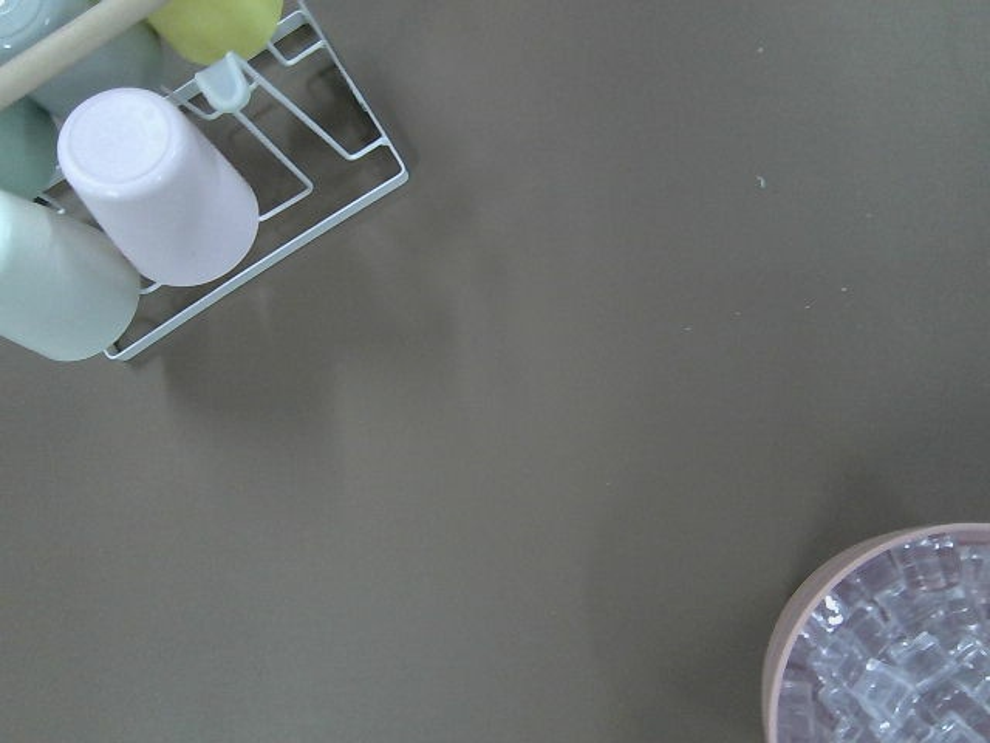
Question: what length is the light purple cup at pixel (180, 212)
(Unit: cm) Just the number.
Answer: 10.1

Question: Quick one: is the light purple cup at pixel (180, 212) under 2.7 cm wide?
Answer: nope

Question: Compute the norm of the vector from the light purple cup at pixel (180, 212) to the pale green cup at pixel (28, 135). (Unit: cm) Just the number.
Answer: 9.5

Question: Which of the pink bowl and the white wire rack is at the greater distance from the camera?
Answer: white wire rack

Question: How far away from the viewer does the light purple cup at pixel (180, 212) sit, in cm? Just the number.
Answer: 33.4

